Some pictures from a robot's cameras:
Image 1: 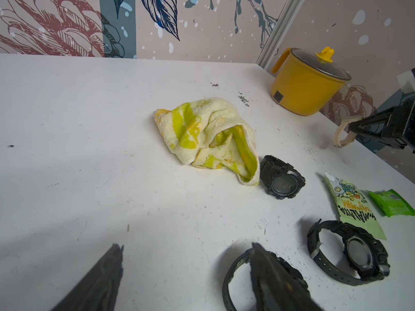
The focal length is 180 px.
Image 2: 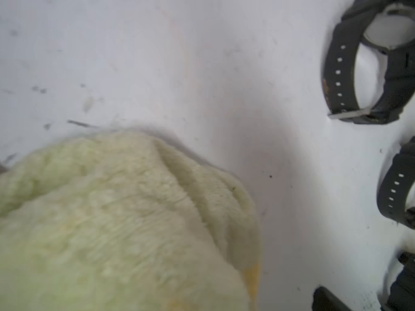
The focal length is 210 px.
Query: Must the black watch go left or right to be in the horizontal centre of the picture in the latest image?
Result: left
